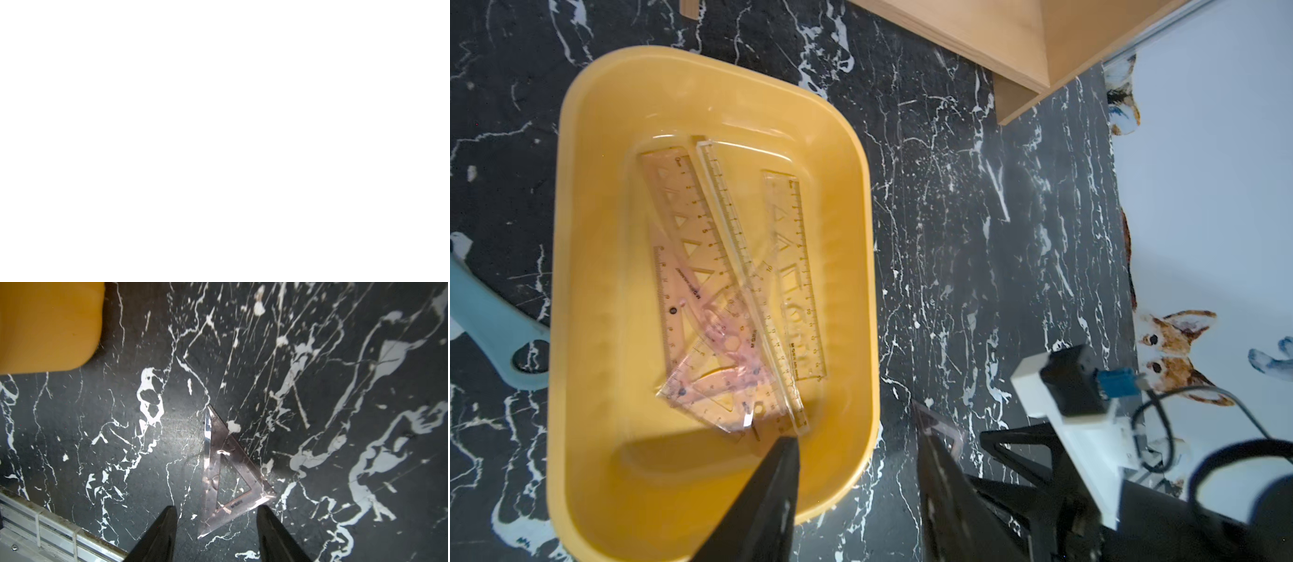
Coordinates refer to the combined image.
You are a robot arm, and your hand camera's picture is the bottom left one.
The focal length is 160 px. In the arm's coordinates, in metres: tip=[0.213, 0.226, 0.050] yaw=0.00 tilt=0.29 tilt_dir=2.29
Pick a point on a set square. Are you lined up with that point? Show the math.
Set square: at (210, 456)
Where the gripper would land: (227, 476)
Offset right in the picture ≈ -0.015 m
Offset up in the picture ≈ 0.016 m
Picture right, in the arm's axes = (cos(yaw), sin(yaw)) = (cos(0.00), sin(0.00)) = (1.000, 0.000)
Picture up, in the arm's axes = (-sin(yaw), cos(yaw)) = (0.000, 1.000)
Move = offset right × picture right + offset up × picture up = -0.015 × (1.000, 0.000) + 0.016 × (0.000, 1.000) = (-0.015, 0.016) m
Goal = tip + move = (0.213, 0.226) + (-0.015, 0.016) = (0.198, 0.242) m
Length of the move = √((-0.015)² + 0.016²) = 0.022 m
Lined up (within 0.02 m)? 0.022 ≥ 0.02, so no
